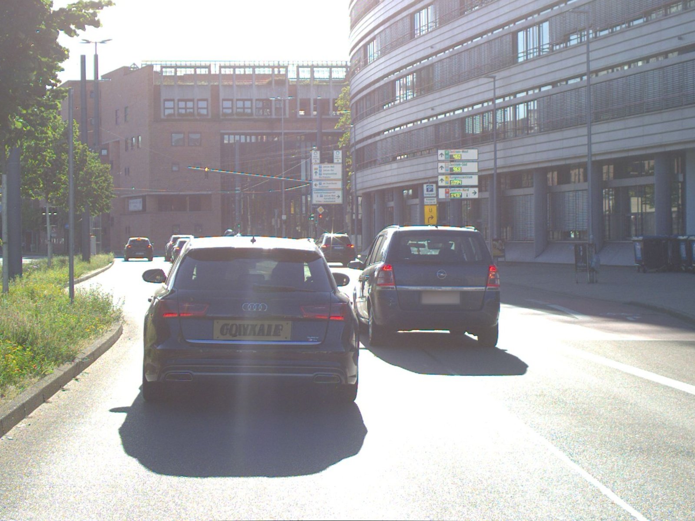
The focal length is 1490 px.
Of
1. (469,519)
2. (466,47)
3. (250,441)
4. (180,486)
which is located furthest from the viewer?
(466,47)

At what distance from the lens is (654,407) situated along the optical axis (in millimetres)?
13733

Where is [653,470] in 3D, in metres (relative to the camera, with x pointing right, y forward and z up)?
(2.06, 10.07, -1.41)

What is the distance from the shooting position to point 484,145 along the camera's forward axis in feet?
242

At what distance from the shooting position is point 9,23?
17.3m

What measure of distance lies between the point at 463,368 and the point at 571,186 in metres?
48.6

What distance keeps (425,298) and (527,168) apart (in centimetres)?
4940

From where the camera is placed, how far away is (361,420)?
40.9 feet

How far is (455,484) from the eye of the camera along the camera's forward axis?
937 cm

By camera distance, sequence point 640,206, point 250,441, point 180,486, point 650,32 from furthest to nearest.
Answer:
point 640,206 > point 650,32 > point 250,441 > point 180,486

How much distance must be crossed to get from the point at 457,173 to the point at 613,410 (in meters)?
53.1

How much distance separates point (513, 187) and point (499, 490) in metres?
63.4

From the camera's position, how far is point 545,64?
6480cm

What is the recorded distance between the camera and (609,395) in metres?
14.7

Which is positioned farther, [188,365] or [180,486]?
[188,365]

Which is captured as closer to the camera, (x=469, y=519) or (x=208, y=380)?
(x=469, y=519)

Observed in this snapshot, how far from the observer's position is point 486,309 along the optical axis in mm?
19026

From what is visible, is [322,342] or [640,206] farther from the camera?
[640,206]

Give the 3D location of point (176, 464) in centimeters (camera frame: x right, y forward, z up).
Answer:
(-117, 1016, -138)

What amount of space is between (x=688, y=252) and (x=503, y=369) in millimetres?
36751

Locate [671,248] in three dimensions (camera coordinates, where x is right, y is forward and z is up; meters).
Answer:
(11.46, 52.85, 0.43)

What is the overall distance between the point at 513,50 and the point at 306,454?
60.1 meters

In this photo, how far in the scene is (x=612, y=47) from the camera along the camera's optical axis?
58.1 m
